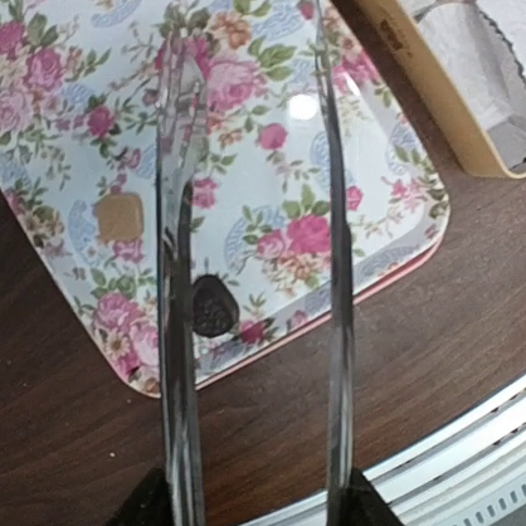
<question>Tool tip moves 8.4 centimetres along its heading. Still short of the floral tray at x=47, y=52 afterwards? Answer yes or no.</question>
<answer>yes</answer>
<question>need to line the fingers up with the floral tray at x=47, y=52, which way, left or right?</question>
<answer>left</answer>
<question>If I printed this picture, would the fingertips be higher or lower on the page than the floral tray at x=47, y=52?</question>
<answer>lower</answer>
